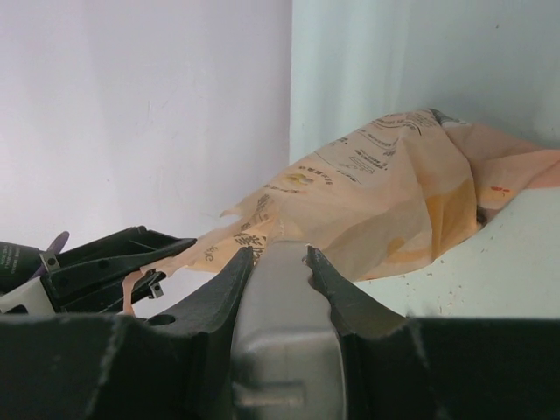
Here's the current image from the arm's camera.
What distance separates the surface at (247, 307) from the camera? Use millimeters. about 87 millimeters
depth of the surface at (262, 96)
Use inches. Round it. about 34 inches
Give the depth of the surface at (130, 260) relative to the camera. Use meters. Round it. about 0.31 meters
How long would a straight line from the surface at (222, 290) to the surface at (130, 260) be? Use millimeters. about 246 millimeters
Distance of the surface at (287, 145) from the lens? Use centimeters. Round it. about 93 centimeters
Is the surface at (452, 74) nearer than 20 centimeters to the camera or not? no
